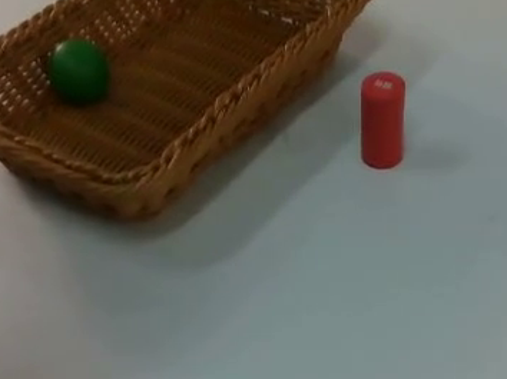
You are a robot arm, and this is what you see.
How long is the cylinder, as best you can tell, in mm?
67

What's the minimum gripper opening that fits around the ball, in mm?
44

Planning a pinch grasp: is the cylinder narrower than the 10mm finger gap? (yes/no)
No

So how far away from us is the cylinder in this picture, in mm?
582

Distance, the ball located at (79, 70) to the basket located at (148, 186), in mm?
157

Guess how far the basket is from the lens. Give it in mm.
527

